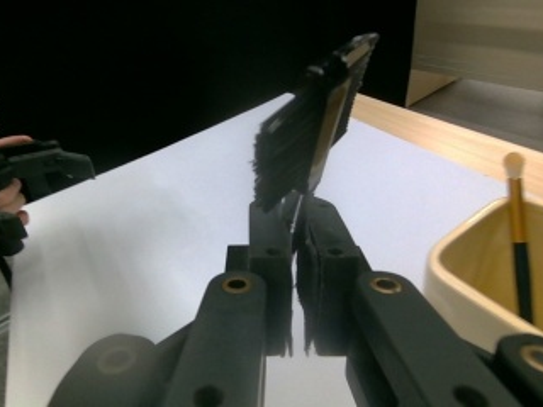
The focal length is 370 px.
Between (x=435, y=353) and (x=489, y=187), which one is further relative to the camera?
(x=489, y=187)

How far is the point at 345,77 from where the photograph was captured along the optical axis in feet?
0.25

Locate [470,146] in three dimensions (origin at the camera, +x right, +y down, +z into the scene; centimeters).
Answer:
(25.5, -7.3, 48.1)

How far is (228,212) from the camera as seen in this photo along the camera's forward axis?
0.43 metres

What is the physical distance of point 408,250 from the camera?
33.8 cm

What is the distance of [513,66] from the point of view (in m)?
1.35

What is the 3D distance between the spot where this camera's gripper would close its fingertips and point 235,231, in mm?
298

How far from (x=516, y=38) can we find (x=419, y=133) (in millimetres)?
1099

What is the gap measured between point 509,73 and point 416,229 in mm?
1343

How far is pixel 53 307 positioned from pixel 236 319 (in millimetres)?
384

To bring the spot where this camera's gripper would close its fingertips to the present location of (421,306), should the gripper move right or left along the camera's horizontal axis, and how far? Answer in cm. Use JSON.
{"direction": "right", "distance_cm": 2.3}

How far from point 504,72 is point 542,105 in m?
0.43

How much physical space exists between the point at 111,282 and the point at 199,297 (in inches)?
4.27

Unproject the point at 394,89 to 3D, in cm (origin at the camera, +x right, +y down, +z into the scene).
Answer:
(44.7, -41.8, 135.9)

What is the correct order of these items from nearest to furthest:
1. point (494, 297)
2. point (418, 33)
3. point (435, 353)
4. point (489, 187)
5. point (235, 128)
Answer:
point (435, 353) < point (494, 297) < point (489, 187) < point (235, 128) < point (418, 33)

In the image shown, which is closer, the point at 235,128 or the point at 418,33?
the point at 235,128

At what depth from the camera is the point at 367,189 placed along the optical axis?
1.376 feet

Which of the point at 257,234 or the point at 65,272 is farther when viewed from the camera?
the point at 65,272

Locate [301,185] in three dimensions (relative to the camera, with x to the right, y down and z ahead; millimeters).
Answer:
(7, -4, 86)

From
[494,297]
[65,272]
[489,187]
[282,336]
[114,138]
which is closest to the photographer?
[282,336]

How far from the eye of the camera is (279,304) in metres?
0.08

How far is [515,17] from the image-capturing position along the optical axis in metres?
1.27

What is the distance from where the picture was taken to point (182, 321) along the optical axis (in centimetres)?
32.3

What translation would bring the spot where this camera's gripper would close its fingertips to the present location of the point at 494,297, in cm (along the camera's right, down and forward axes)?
(14.0, 5.3, 13.0)

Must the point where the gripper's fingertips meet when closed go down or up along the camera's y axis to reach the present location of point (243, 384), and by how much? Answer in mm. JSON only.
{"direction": "down", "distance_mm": 16}

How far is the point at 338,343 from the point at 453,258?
146 millimetres

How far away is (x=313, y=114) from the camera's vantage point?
7.7 centimetres
